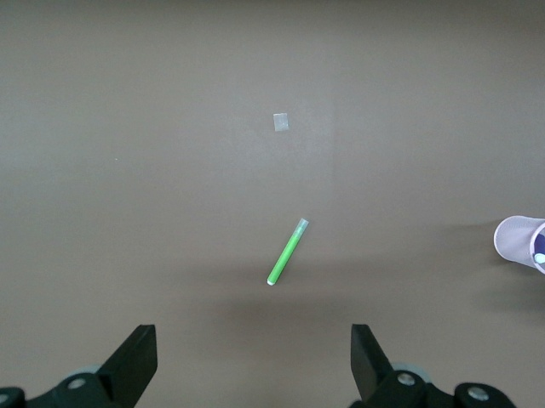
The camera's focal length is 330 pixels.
Range to the point at [407, 104]? Use a full sentence.
=> The point at [407, 104] sits 56.4 cm from the camera.
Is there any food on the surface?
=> No, there is no food.
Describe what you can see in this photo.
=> A bright green pen or marker lies on a plain greyish-brown surface, with a small pale square patch beyond it. At the right edge is a whitish cup-like container with something dark blue and white inside. Two black gripper parts reach in from the bottom of the view.
Can you estimate how far the green pen at [287, 252] is from the point at [169, 257]? Reply in plain English.
=> Straight-line distance, the point at [169, 257] to the green pen at [287, 252]: 21.4 cm.
What's the range from the camera to the green pen at [287, 252]? Use a full sentence.
=> The depth of the green pen at [287, 252] is 57.9 cm.
